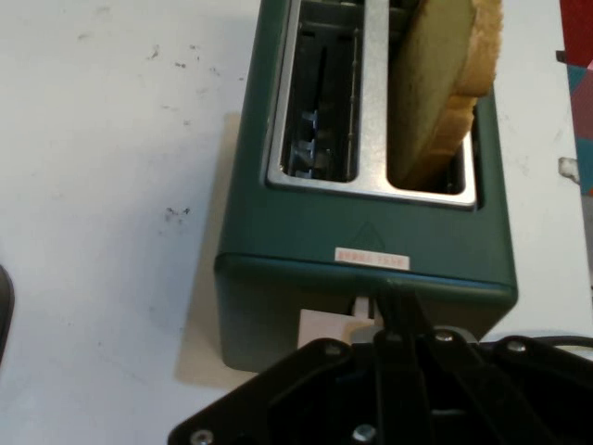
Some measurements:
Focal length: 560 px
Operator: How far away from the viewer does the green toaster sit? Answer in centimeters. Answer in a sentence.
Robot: I'd say 23.0 centimetres.
